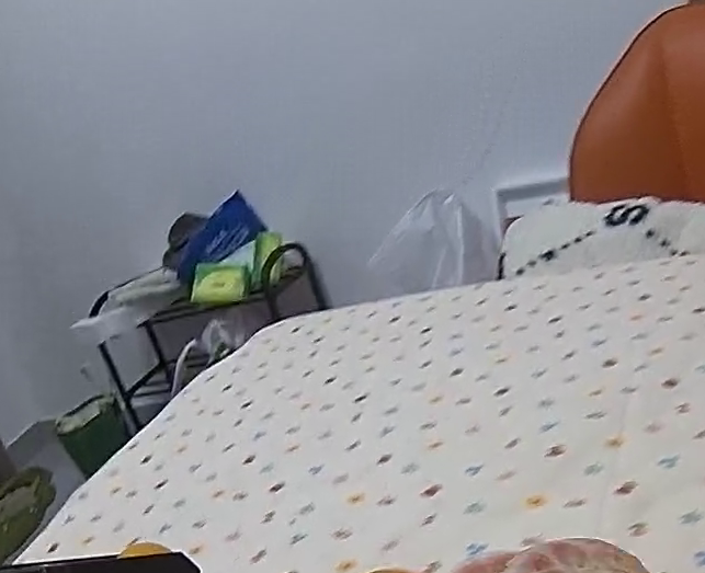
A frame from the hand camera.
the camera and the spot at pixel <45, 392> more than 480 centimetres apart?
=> Nope
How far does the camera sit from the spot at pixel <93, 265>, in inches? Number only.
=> 95.0
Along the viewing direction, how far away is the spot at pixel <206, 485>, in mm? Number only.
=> 431
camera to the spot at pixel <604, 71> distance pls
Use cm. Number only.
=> 165.0
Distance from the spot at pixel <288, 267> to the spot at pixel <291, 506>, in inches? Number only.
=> 65.7
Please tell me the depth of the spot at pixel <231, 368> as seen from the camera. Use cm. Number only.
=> 59.7
